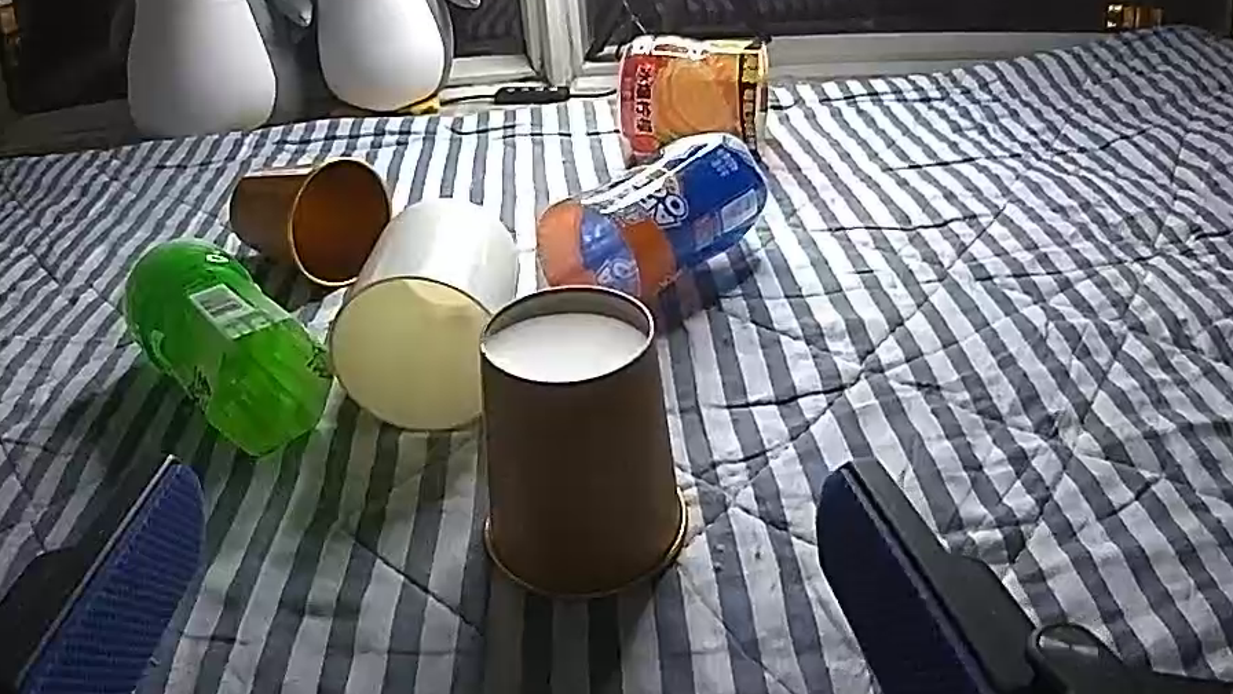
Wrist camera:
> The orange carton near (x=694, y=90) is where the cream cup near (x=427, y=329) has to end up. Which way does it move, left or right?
Right
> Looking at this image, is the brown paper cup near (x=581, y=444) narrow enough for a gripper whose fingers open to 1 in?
No
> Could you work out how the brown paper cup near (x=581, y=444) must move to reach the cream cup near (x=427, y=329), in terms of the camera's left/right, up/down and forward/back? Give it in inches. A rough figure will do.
Left by 2 in, then up by 1 in, then forward by 4 in
